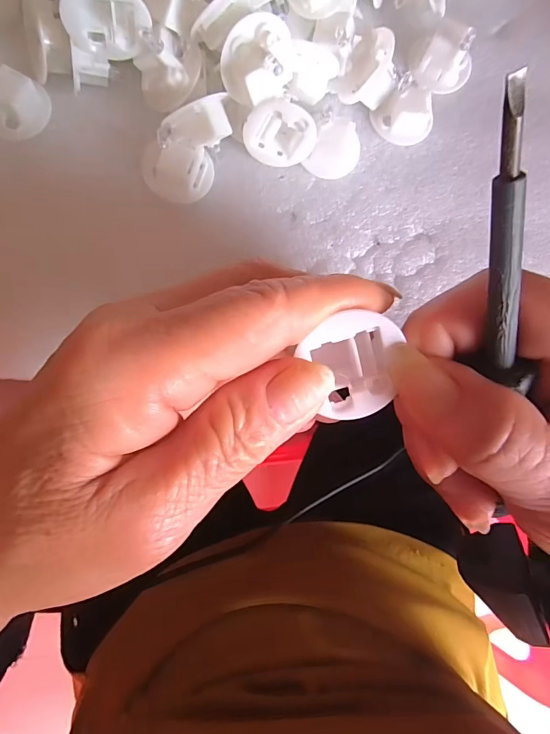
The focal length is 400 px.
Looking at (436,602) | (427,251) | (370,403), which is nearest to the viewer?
(370,403)

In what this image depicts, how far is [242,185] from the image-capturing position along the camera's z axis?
0.649ft

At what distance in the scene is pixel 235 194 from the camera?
0.197 meters

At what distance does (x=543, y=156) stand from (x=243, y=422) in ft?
0.767

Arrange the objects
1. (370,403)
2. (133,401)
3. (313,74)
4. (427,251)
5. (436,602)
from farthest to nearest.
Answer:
(436,602), (427,251), (313,74), (370,403), (133,401)

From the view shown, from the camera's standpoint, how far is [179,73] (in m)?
0.174

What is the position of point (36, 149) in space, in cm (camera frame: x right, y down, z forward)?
(-11.4, -10.4, 19.2)

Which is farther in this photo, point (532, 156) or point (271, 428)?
point (532, 156)

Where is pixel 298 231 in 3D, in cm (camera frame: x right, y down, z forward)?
(1.2, -6.7, 20.1)

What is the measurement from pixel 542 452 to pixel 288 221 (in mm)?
150

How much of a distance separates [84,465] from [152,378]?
24 mm

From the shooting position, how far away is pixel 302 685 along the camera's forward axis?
22.1cm

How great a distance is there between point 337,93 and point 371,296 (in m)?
0.150

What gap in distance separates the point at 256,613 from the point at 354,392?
7.99 inches

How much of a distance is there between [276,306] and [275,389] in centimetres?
2.1

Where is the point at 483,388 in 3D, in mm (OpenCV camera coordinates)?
(54, 6, 104)

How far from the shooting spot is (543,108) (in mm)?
222

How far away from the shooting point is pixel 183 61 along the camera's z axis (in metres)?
0.178

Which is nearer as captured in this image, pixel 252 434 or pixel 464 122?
pixel 252 434

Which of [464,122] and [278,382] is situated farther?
[464,122]

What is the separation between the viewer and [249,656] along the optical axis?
23.2 centimetres

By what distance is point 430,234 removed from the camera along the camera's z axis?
20.9cm

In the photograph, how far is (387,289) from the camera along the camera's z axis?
0.119 m
